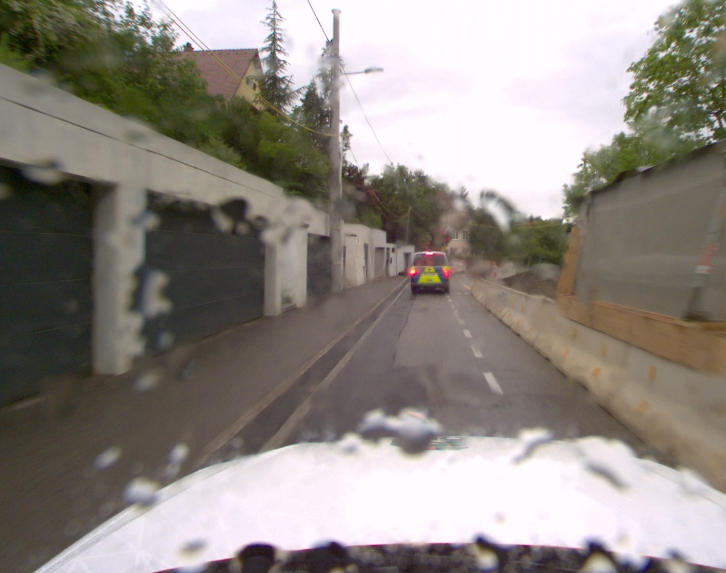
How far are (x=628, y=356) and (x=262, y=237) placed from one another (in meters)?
8.76

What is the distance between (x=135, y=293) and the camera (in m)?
6.26

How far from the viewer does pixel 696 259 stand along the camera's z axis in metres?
3.93

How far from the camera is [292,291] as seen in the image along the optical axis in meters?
13.5

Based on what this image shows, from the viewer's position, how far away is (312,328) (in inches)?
393

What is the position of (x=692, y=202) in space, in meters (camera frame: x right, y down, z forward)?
(3.10, -0.77, 3.98)

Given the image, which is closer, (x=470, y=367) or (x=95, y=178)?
(x=95, y=178)

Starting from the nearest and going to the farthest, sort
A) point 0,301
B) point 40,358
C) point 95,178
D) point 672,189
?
point 672,189 < point 0,301 < point 40,358 < point 95,178

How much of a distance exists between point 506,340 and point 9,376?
6.95 m

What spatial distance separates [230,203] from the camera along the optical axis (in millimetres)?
8856

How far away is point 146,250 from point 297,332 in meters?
3.62

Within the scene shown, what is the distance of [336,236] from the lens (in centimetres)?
1726

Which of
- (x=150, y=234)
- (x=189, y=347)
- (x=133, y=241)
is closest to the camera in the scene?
(x=133, y=241)

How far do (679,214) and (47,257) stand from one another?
6462mm

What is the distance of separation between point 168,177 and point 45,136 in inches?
82.5

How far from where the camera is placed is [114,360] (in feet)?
20.0

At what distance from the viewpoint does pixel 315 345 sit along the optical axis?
8293 mm

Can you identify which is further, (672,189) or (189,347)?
(189,347)

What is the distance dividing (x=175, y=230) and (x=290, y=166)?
23.2 m

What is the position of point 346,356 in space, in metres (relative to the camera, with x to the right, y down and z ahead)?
(-0.19, 1.06, 7.48)

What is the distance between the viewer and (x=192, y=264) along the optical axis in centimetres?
821

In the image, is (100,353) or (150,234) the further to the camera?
(150,234)

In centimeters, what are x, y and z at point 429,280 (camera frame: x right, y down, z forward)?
(309, -27, 2069)
